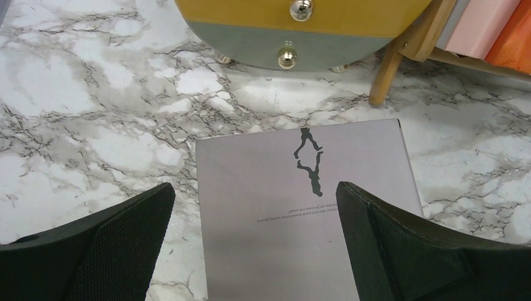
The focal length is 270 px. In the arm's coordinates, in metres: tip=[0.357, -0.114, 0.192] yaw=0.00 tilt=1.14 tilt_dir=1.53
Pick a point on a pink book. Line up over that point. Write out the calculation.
Pink book: pixel (487, 14)
Spot straight below the gripper: (251, 198)
Error right in the picture ≈ 0.182 m
Error up in the picture ≈ 0.138 m
Picture right, in the arm's axes = (cos(yaw), sin(yaw)) = (cos(0.00), sin(0.00)) = (1.000, 0.000)
Picture up, in the arm's axes = (-sin(yaw), cos(yaw)) = (0.000, 1.000)
Move = error right · picture right + error up · picture up = 0.182 · (1.000, 0.000) + 0.138 · (0.000, 1.000) = (0.182, 0.138) m
Goal = tip + move = (0.357, -0.114) + (0.182, 0.138) = (0.539, 0.024) m
Length of the move = √(0.182² + 0.138²) = 0.228 m
Lined up already (within 0.02 m)? 0.228 ≥ 0.02, so no
